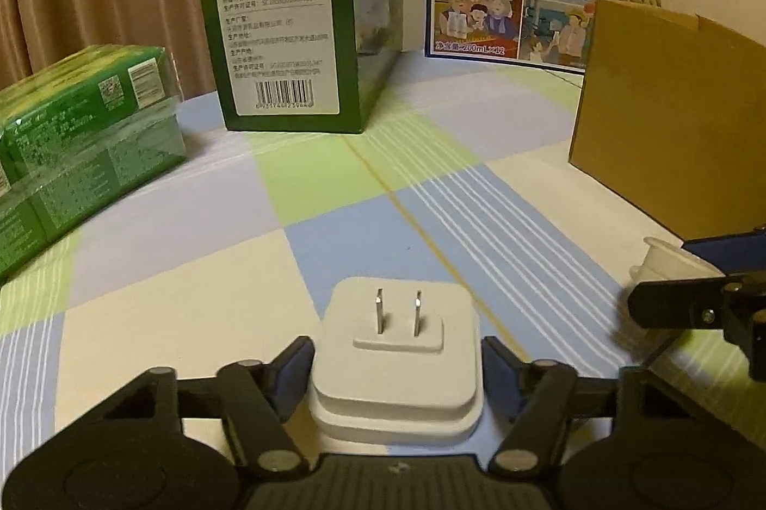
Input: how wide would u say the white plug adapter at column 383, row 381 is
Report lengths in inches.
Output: 2.1 inches
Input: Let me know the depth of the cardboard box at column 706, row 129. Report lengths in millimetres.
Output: 176 millimetres
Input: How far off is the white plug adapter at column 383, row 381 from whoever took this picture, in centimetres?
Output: 12.2 centimetres
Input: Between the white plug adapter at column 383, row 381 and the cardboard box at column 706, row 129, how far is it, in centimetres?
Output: 21.8 centimetres
